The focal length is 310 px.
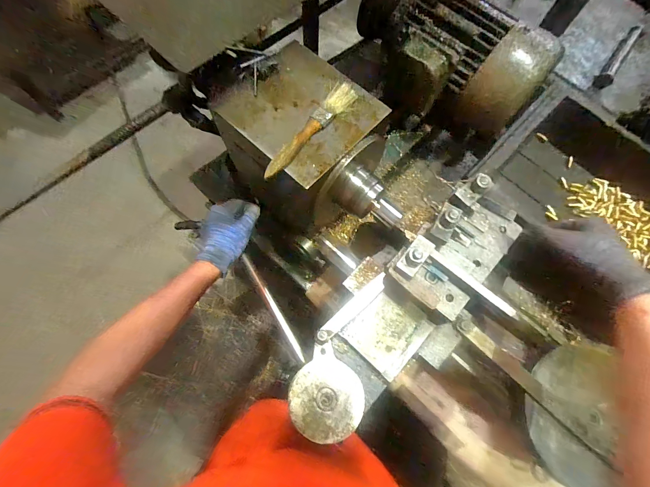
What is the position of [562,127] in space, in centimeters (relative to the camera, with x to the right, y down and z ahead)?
(57.3, -28.2, 74.7)

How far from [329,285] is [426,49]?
1.427 feet

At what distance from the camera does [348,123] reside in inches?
14.77

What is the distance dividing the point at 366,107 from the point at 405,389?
0.465m

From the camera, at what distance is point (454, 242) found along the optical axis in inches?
17.15

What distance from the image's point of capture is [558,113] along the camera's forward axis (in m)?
0.744

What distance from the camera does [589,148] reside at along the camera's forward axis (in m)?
0.720

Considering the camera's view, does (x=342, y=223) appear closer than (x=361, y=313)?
No

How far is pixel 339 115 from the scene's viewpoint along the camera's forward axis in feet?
1.236

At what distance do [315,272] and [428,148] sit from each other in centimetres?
40.1

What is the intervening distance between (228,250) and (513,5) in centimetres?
85.1

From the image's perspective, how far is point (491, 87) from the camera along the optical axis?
0.508 metres

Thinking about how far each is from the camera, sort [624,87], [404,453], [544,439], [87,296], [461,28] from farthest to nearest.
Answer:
[87,296] > [624,87] > [404,453] > [461,28] > [544,439]

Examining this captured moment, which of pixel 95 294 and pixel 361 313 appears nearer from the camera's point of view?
pixel 361 313

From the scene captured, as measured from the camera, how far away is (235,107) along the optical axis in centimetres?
37.9

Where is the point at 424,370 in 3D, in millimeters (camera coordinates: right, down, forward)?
(177, 225, 551)

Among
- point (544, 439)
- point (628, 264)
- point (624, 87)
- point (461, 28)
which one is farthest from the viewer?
point (624, 87)

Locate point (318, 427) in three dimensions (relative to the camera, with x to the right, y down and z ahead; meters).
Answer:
(-0.008, 0.229, 0.386)

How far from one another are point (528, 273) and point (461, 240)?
1.131 feet

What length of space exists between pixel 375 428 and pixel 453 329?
25.4cm

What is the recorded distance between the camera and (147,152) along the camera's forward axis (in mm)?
1544

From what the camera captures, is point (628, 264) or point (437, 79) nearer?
point (628, 264)

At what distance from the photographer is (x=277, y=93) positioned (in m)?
0.386
